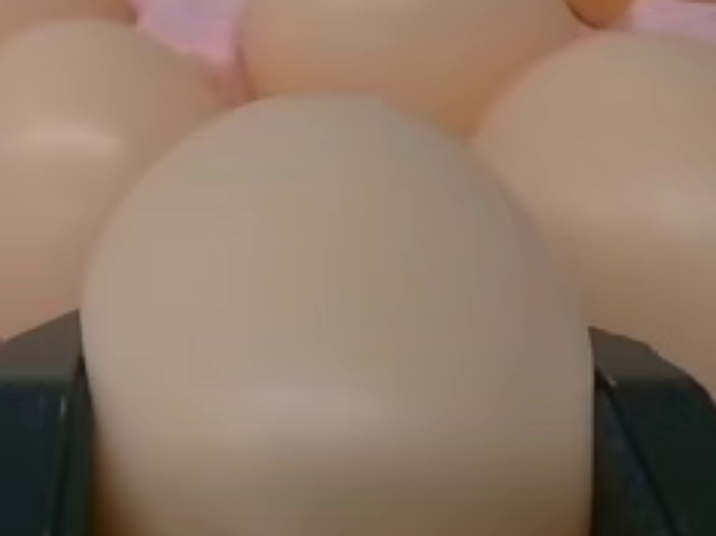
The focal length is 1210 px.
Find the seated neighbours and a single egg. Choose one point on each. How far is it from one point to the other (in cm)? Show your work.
Seated neighbours: at (696, 251), depth ≈ 10.5 cm
Single egg: at (336, 412), depth ≈ 7.3 cm
Gap in the image plane ≈ 3.7 cm
Depth gap = 10.5 - 7.3 = 3.2 cm
Total distance = sqrt(gap in the image plane^2 + depth gap^2) = sqrt(3.7^2 + 3.2^2) = 4.9 cm
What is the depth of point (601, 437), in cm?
7.8
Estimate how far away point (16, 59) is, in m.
0.140
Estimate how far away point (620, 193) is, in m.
0.108
